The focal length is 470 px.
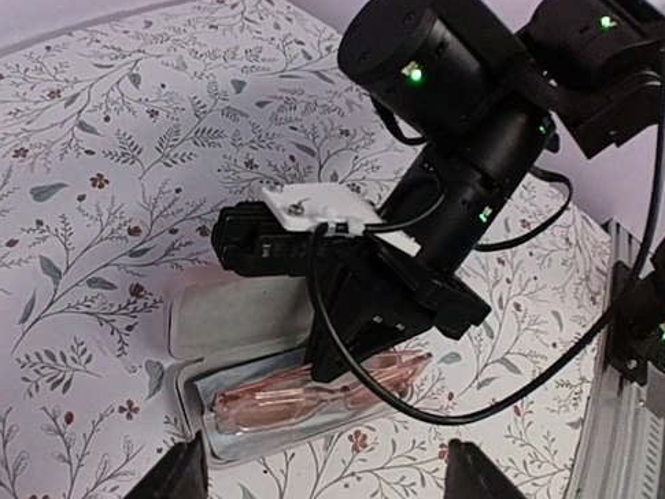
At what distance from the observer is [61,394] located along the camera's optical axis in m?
0.246

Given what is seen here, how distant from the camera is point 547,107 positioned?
20.0cm

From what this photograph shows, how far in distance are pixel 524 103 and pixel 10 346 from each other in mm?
337

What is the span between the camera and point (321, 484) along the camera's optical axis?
0.276 metres

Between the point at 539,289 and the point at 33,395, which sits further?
the point at 539,289

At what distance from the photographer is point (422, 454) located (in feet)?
1.033

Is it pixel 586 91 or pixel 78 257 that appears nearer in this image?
pixel 586 91

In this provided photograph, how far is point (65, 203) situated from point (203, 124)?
6.59 inches

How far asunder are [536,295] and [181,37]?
52.2cm

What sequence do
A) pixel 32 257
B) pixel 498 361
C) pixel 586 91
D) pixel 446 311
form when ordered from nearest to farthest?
1. pixel 586 91
2. pixel 446 311
3. pixel 32 257
4. pixel 498 361

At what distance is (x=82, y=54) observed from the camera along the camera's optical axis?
441 millimetres

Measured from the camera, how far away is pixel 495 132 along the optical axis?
0.222 m

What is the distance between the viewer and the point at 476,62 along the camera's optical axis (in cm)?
19.2

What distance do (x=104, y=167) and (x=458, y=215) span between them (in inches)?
11.58

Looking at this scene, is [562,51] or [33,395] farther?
[33,395]

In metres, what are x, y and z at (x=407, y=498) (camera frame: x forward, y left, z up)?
(0.289, -0.052, -0.172)

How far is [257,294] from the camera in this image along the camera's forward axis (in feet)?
0.887

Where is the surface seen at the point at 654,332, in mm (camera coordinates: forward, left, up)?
(498, -414, -111)

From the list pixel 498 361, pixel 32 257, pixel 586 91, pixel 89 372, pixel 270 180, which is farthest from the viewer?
pixel 270 180

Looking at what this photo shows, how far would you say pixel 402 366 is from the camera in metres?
0.309

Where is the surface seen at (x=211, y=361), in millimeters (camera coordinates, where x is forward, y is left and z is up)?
(290, 78, -73)

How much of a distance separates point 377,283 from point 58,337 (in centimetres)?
20.8

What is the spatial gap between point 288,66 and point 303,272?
17.11 inches
